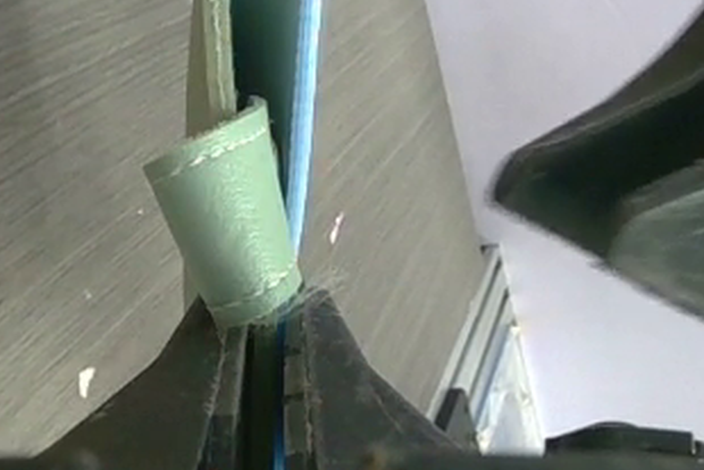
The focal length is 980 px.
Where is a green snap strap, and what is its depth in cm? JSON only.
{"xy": [214, 178], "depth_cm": 11.2}
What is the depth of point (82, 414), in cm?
30.6
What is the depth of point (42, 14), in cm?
31.6
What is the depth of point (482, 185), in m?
0.804
